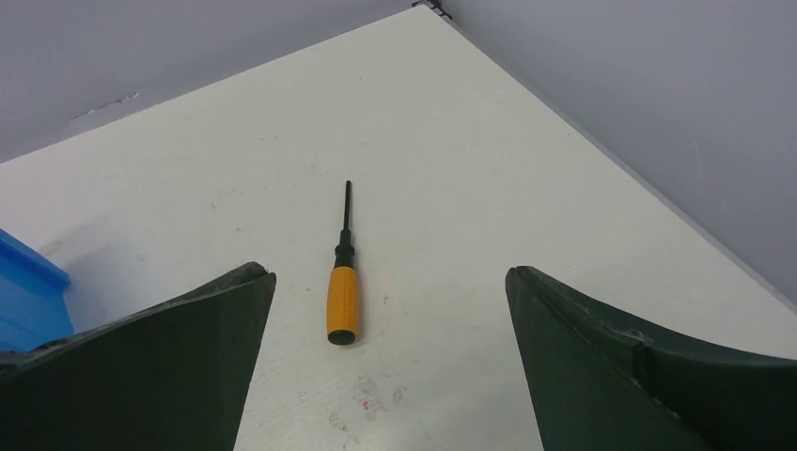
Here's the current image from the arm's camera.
Query: How much more forward travel do the fingers need to be level with the screwdriver at (343, 282) (millimetres)?
Result: 74
Query: Relative to my fingertips, how far to the side is the screwdriver at (343, 282) (millimetres)?
Result: left 34
